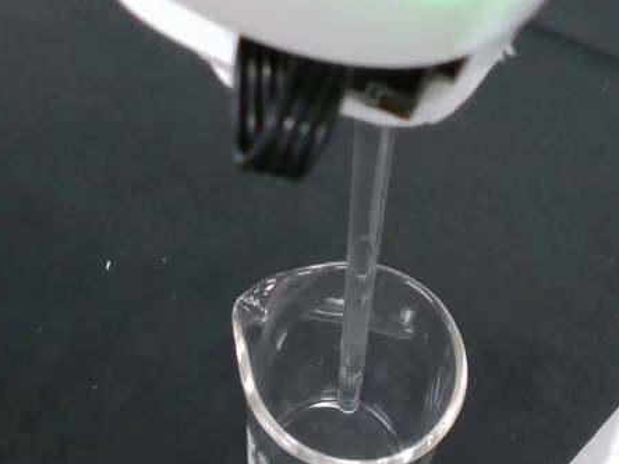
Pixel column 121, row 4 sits 475 millimetres from the camera.
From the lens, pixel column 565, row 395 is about 353 millimetres away.
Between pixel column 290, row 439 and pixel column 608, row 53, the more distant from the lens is pixel column 608, row 53.
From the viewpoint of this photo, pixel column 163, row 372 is 352 millimetres away.
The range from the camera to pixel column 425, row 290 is 260 millimetres.
